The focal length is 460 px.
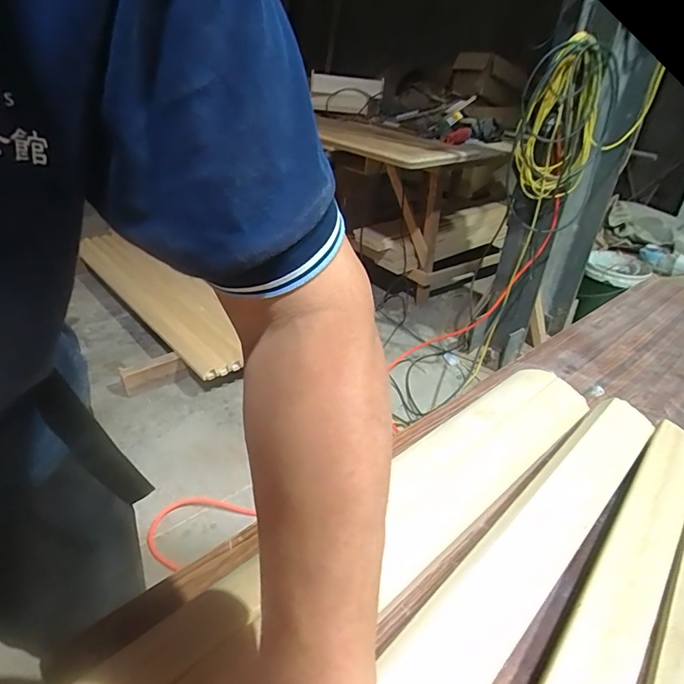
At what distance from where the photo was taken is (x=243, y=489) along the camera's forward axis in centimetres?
146.4

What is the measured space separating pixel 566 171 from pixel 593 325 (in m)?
1.055

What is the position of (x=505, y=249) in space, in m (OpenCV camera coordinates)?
(0.726, -0.411, 2.061)

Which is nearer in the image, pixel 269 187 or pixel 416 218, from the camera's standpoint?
pixel 269 187

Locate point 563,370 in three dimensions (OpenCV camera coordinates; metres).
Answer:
(0.339, 0.043, 0.707)

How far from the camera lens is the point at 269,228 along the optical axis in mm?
220

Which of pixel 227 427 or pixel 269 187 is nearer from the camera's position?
pixel 269 187

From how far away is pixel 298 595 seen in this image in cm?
22.8

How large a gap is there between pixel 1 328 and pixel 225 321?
72.36 inches

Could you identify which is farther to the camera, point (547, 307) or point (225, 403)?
point (547, 307)

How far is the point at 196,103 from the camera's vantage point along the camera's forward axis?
193mm

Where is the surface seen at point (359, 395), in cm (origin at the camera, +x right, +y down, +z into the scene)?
(0.9, 2.8, 24.4)

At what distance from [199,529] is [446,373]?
130.0cm

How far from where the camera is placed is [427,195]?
2466mm

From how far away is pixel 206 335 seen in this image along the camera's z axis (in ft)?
6.445

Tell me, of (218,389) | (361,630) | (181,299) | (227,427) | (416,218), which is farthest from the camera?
(416,218)

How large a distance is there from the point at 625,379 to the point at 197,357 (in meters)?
1.570

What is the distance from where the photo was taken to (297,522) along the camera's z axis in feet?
0.777

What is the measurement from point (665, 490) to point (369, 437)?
1.213ft

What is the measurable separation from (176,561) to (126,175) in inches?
51.49

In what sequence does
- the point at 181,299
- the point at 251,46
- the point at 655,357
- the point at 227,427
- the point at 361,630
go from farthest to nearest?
the point at 181,299 > the point at 227,427 > the point at 655,357 > the point at 361,630 > the point at 251,46

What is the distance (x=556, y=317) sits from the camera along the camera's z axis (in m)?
2.556

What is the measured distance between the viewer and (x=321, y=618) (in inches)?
8.87
